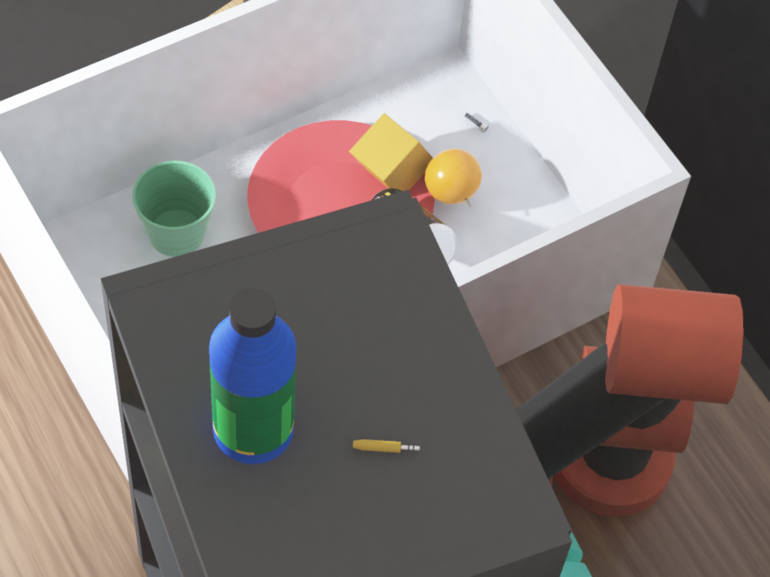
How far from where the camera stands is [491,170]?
2127 mm

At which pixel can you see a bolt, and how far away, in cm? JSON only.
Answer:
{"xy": [477, 122], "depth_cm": 215.2}

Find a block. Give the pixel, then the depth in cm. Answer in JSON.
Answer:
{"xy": [392, 154], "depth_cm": 204.3}

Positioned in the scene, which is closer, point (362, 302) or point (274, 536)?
point (274, 536)

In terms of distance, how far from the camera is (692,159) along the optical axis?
267.5cm

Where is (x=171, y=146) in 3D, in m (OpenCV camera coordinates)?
(-0.235, -0.156, 2.068)

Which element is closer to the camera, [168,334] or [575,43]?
[168,334]

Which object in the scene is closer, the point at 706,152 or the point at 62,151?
the point at 62,151

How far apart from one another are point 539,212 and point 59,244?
52.9 cm

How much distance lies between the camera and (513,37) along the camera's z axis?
2.072 meters

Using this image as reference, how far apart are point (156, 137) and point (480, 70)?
0.398 meters

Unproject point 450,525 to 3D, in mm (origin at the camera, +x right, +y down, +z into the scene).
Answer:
(46, 168, 1332)

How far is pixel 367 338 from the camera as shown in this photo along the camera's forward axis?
4.616 feet

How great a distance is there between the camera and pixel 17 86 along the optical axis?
290.9cm

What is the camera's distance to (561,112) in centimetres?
204.4

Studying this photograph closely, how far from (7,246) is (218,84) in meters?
0.282

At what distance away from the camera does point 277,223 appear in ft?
6.765

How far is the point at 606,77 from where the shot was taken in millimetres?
1931

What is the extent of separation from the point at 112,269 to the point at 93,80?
0.231 meters
